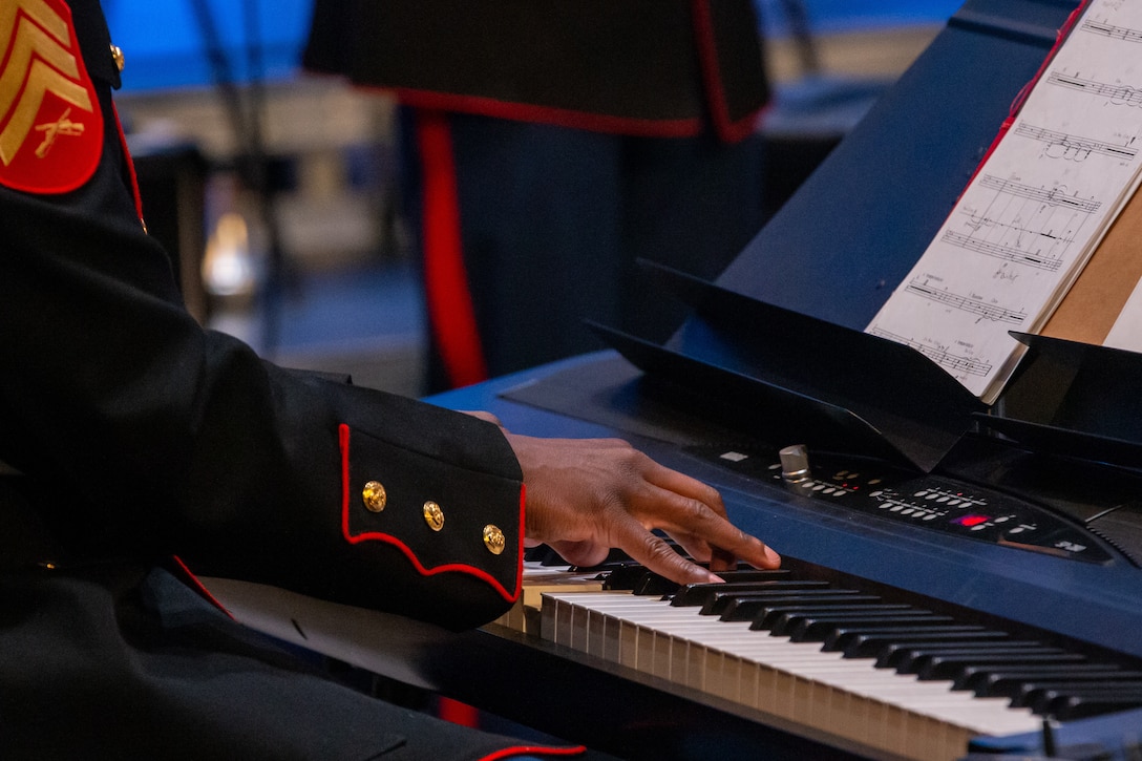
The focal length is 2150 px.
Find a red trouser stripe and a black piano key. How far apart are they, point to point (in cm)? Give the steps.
Red trouser stripe: pixel (445, 256), depth ≈ 207.4 cm
Black piano key: pixel (841, 619), depth ≈ 114.1 cm
Offset in the image plane ≈ 36.1 cm
Depth offset = 207.4 - 114.1 = 93.3 cm
Distance = √(offset in the image plane² + depth offset²) = √(36.1² + 93.3²) = 100.0 cm
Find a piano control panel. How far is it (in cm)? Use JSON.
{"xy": [917, 499], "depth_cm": 126.9}
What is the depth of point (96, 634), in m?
1.125
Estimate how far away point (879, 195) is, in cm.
150.7
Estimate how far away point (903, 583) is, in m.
1.168
